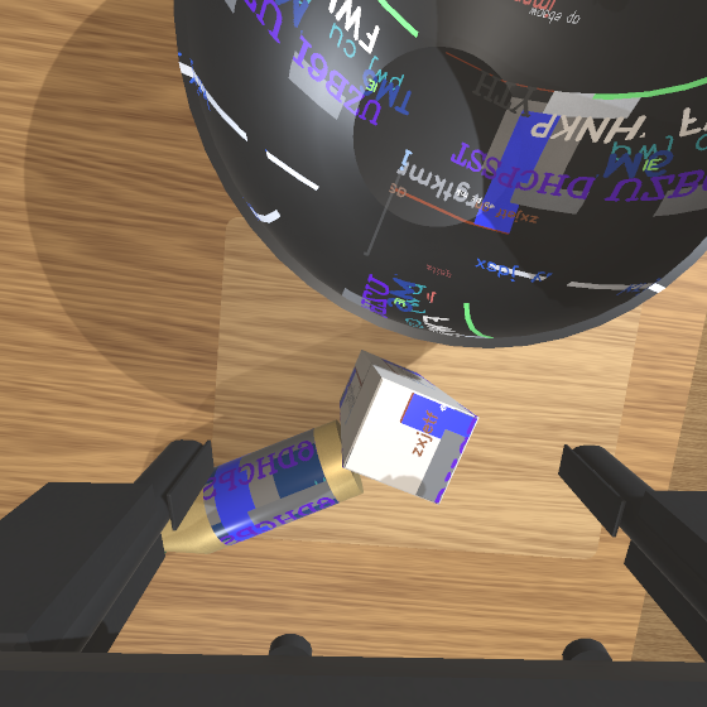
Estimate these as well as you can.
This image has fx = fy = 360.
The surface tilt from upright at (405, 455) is 90°.
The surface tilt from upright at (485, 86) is 90°.
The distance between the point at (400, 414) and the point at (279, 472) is 10 centimetres.
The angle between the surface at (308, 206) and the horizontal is 45°.
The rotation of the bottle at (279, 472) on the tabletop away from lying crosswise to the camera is 21°.
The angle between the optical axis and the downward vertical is 7°.
